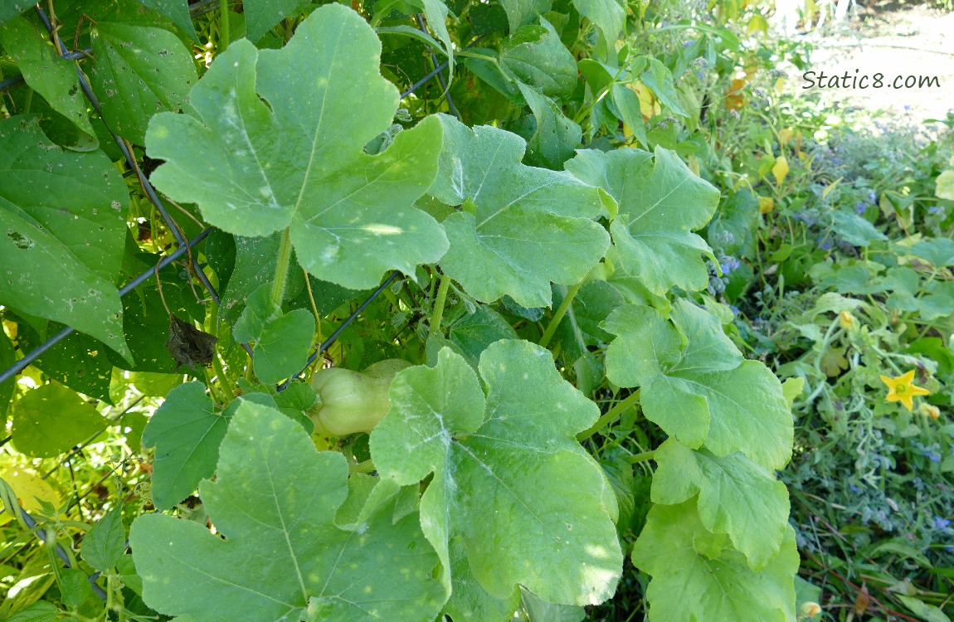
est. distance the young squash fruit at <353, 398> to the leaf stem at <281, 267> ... 7.6 inches
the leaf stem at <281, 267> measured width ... 0.4 inches
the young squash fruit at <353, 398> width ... 2.5 inches
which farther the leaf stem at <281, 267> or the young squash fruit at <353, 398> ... the young squash fruit
